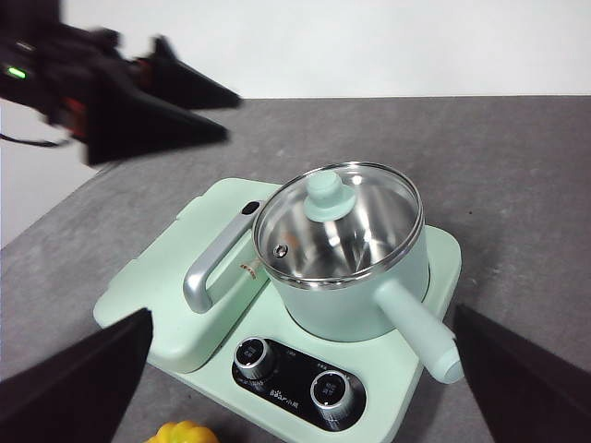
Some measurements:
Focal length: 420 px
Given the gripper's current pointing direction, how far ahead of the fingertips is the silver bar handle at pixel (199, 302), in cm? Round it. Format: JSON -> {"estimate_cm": 25}
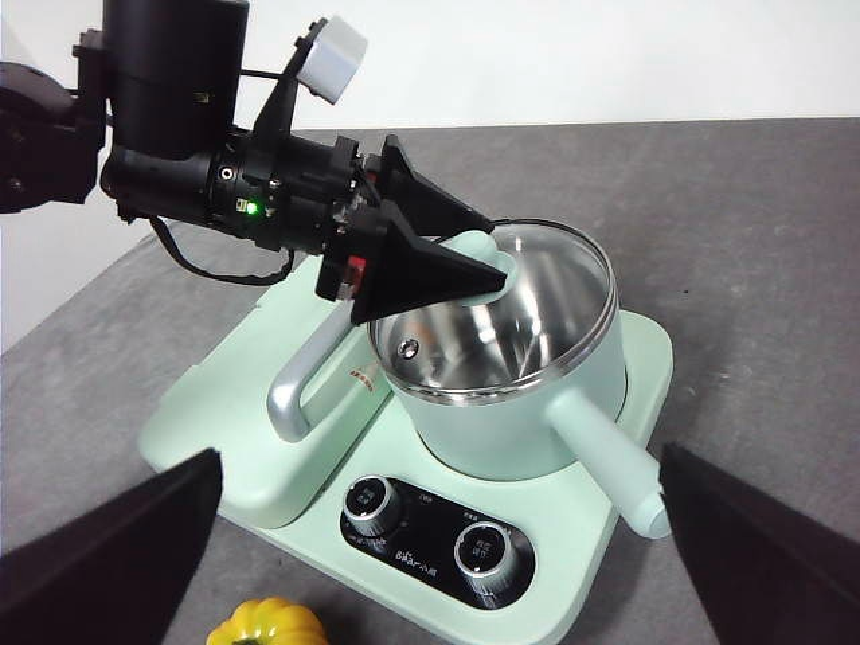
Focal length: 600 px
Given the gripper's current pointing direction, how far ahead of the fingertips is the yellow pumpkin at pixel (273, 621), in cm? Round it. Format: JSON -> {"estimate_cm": 17}
